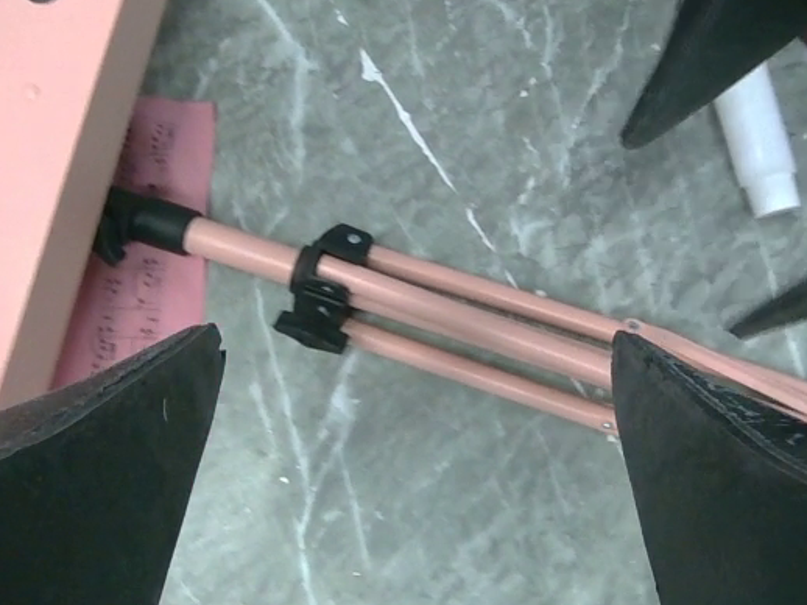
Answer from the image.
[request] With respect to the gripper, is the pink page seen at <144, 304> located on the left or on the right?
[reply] Left.
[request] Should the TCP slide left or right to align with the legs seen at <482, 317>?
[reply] Right.
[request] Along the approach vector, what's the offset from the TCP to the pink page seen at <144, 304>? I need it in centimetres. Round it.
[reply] 12 centimetres.
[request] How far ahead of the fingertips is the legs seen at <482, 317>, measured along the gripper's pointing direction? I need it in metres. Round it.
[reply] 0.10 metres.
